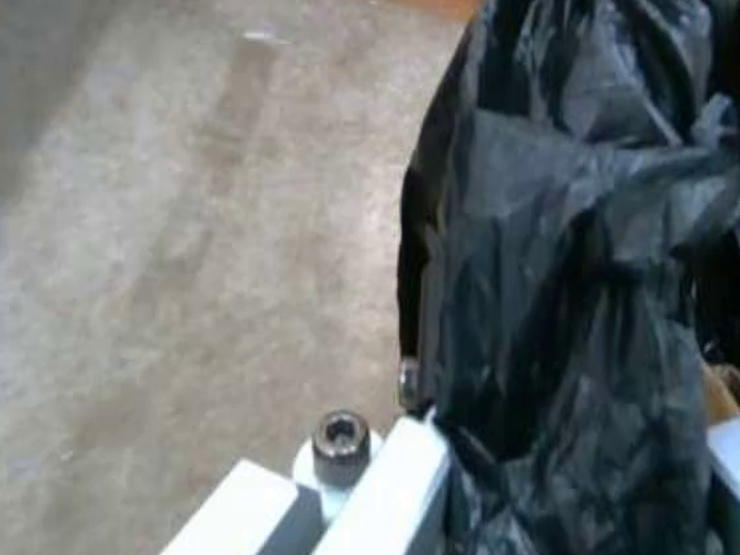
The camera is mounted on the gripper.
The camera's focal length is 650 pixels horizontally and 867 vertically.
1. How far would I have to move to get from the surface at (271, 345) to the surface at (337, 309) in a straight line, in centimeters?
The surface at (271, 345) and the surface at (337, 309) sit about 6.5 centimeters from each other.
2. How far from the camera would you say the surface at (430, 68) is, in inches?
The z-distance from the camera to the surface at (430, 68) is 31.9 inches.
